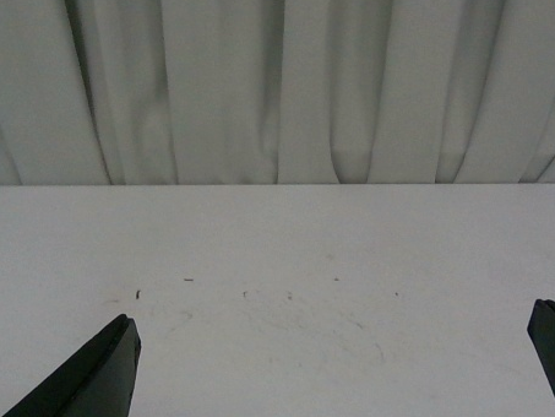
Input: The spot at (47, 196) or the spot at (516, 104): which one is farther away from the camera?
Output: the spot at (47, 196)
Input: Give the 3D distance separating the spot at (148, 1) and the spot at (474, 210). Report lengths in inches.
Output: 19.1in
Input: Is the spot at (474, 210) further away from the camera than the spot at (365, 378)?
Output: yes
